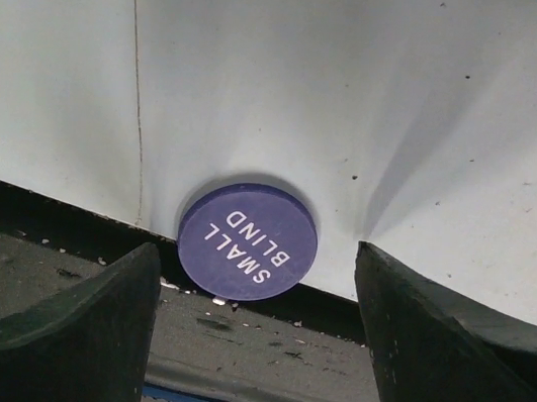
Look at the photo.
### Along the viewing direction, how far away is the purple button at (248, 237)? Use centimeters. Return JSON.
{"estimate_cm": 14.8}

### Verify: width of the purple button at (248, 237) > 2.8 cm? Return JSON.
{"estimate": true}

